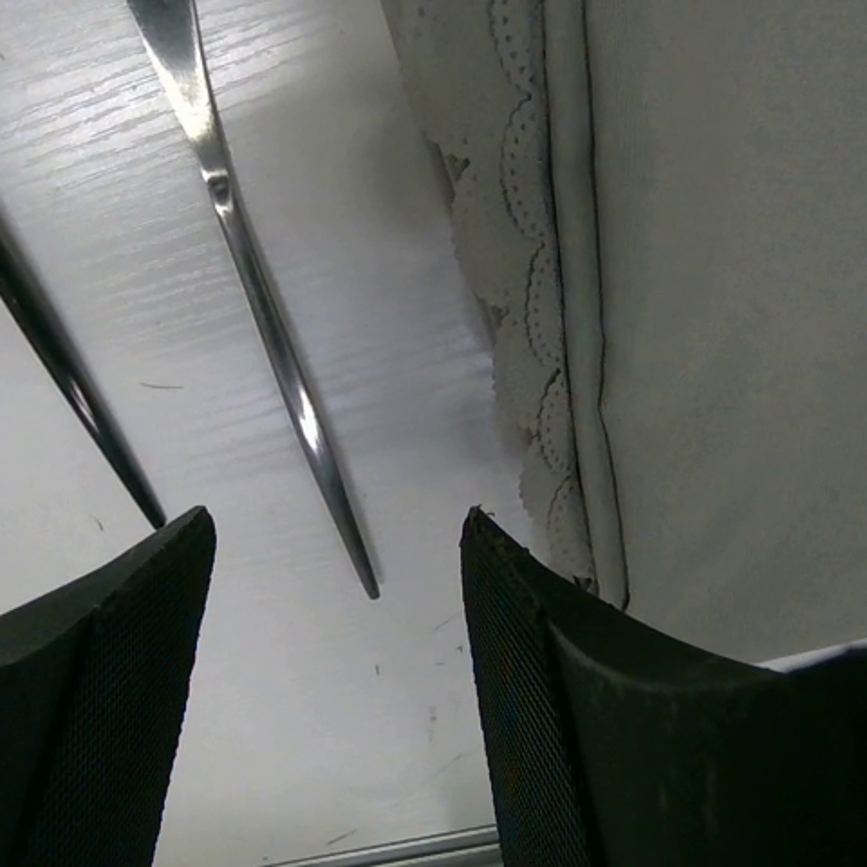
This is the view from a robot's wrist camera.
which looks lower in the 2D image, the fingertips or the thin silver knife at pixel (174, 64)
The fingertips.
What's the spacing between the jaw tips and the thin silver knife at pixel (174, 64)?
Approx. 11.0 centimeters.
